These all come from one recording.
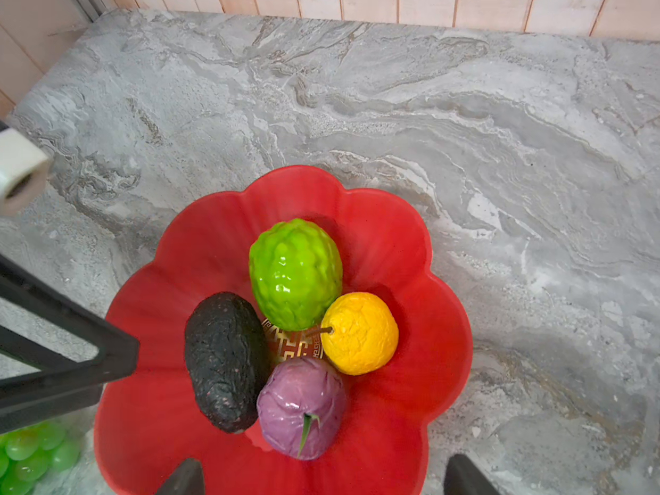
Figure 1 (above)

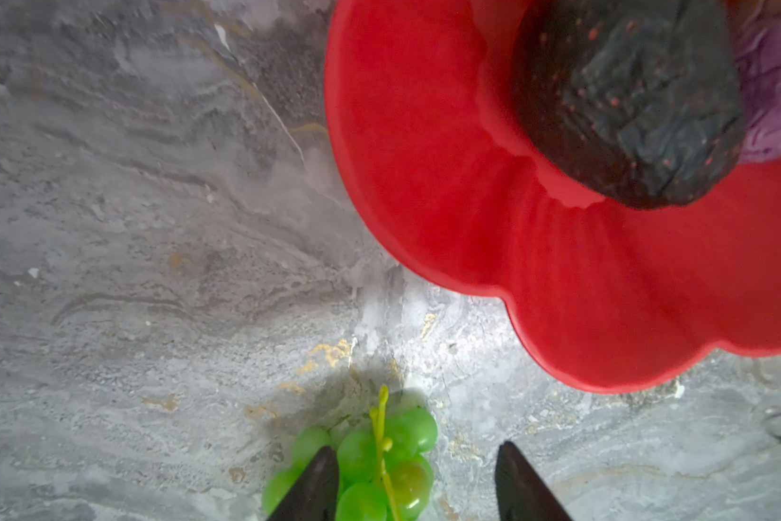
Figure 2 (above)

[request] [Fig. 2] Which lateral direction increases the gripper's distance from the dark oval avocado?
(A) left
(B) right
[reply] (A) left
